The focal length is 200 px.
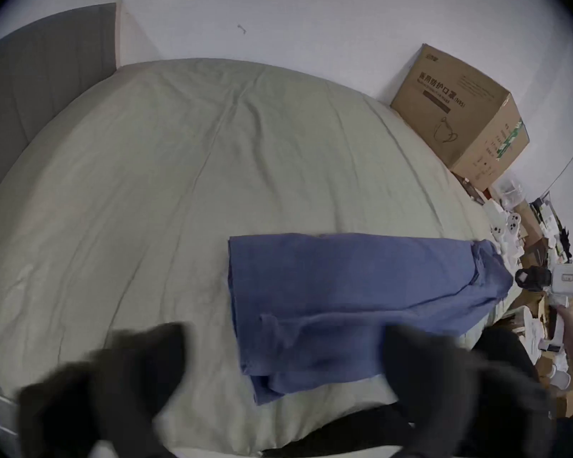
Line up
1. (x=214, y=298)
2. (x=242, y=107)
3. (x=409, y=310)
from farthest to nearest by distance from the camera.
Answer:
(x=242, y=107) > (x=409, y=310) > (x=214, y=298)

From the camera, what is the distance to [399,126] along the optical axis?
735 mm

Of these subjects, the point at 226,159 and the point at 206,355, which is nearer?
the point at 206,355

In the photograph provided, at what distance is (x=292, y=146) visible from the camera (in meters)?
0.353

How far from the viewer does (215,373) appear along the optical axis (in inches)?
5.55

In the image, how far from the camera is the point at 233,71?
57.7cm

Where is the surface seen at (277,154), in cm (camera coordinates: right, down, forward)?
(-1.5, -12.7, 32.7)

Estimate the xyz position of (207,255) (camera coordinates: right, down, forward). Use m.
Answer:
(-0.082, 0.028, 0.200)

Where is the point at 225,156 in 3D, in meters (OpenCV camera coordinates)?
(-0.093, -0.112, 0.290)

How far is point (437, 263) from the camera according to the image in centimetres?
28.0

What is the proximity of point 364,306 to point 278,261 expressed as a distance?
0.360 ft

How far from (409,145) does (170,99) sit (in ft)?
2.517

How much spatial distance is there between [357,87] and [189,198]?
114.1 cm

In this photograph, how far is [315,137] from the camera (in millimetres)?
400

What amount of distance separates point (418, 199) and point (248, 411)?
1.598ft

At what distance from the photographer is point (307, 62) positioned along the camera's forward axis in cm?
77.7

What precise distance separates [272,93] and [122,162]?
0.442m

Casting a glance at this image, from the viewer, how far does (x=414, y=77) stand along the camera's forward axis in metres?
0.788

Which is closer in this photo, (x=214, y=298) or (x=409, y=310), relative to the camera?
(x=214, y=298)

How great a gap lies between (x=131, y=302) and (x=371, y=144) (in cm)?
57.7

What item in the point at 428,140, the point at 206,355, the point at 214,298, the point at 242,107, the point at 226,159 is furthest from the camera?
the point at 428,140

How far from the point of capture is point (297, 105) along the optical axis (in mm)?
486

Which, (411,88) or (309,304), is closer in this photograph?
(309,304)
